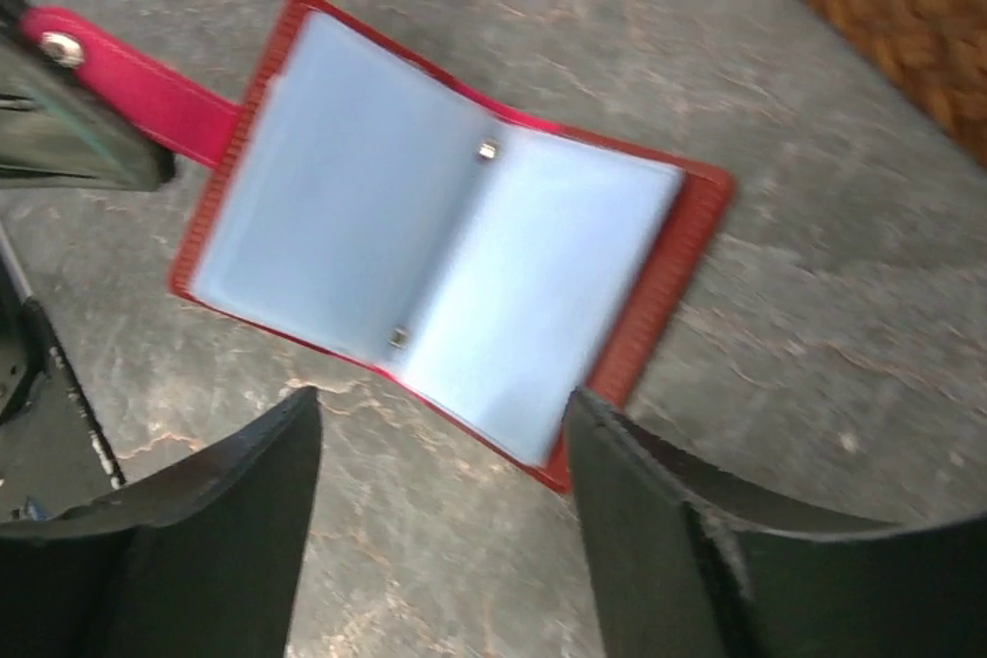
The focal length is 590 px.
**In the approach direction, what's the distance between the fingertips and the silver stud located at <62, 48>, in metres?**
0.080 m.

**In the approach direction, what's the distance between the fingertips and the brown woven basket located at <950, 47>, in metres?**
0.039 m.

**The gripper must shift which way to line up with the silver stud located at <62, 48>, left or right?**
I'd say left.

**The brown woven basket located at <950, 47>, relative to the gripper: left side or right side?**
Easy: right.

